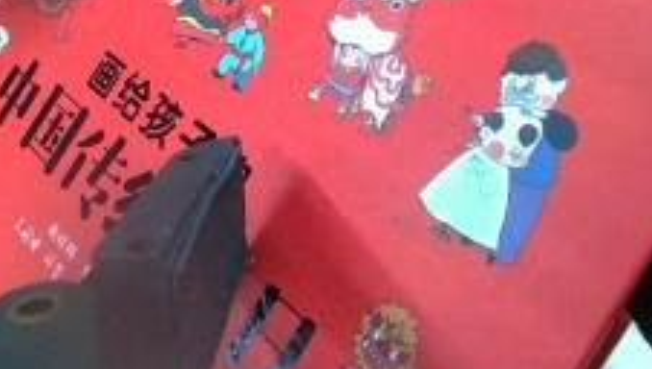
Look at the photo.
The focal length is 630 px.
Estimate the camera's range to the spot at pixel (480, 177). Report lengths in inches.
3.3
The spot at pixel (569, 119) is how far from the camera? Report lengths in inches.
3.1
Could you estimate how far the spot at pixel (604, 79) is from the camera? Report lengths in inches.
3.1
the depth at the spot at pixel (402, 174)? Report lengths in inches.
3.6
